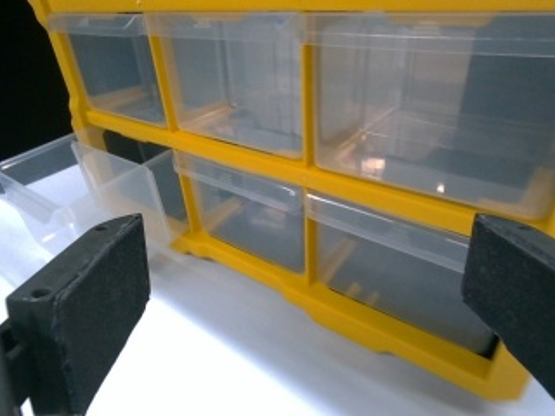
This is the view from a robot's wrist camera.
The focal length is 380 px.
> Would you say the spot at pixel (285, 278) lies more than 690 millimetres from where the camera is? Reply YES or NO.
NO.
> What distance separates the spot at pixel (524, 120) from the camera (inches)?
5.7 inches.
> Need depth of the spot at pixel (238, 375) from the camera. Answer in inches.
9.5 inches.
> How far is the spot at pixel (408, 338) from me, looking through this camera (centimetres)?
22.5 centimetres.
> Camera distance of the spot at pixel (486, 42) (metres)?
0.136 metres.
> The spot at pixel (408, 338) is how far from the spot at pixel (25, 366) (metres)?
0.210 metres.
